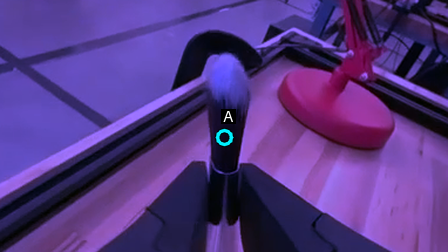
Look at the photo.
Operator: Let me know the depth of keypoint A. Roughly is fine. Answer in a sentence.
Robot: The camera depth at keypoint A is 4 inches.
